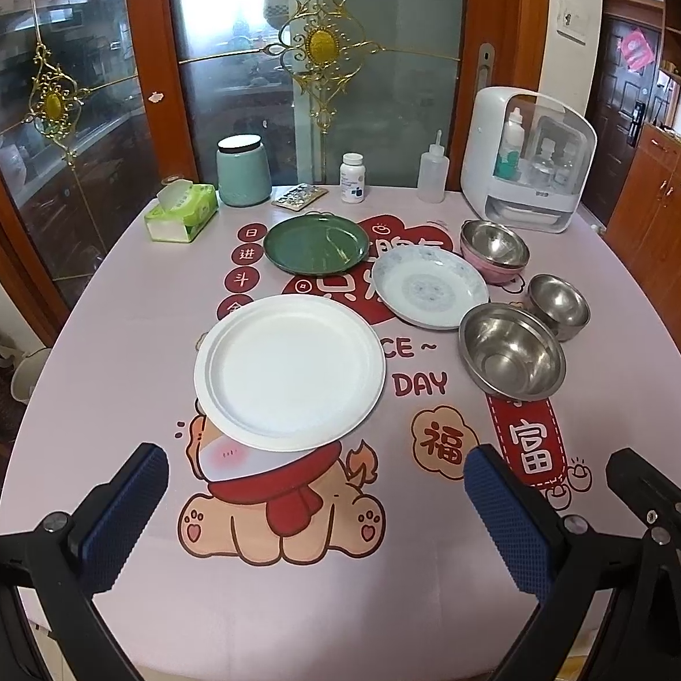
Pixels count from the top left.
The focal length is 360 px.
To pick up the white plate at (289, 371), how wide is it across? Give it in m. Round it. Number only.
0.23
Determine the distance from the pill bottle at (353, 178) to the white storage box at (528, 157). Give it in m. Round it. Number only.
0.37
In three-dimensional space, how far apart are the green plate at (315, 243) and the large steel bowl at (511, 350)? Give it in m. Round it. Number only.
0.36
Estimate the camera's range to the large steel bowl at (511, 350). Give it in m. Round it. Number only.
0.43
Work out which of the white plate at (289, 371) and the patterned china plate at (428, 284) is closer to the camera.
white plate
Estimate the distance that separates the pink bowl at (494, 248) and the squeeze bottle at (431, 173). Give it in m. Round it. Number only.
0.24
